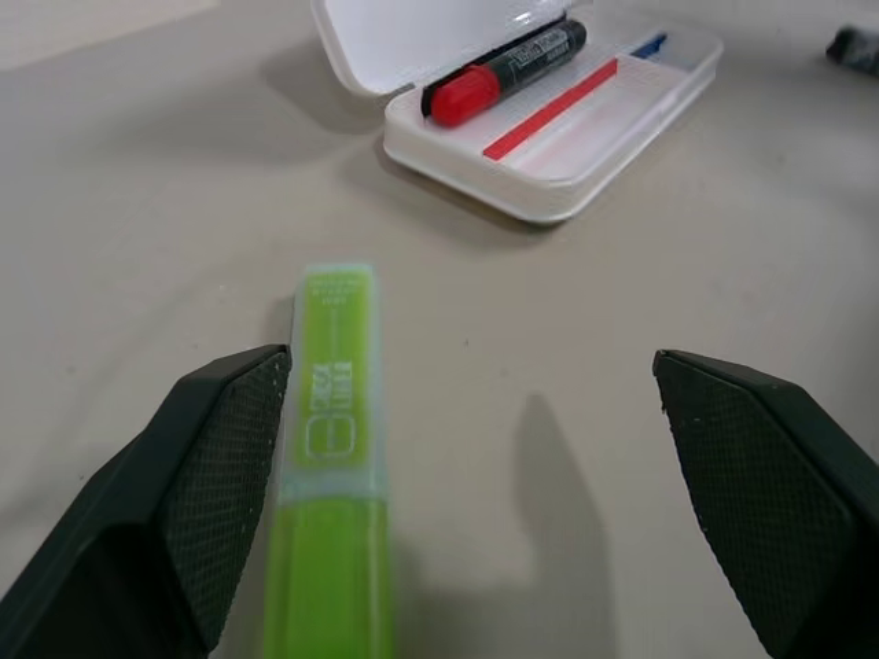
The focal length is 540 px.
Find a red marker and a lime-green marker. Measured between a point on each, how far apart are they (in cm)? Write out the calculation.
Red marker: pixel (471, 92), depth ≈ 22.0 cm
Lime-green marker: pixel (327, 580), depth ≈ 9.8 cm
Difference in the image plane ≈ 14.7 cm
Depth difference = 22.0 - 9.8 = 12.2 cm
Distance = √(difference in the image plane² + depth difference²) = √(14.7² + 12.2²) = 19.1 cm
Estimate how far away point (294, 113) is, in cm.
23.5
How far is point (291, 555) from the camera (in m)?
0.102
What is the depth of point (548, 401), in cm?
13.9
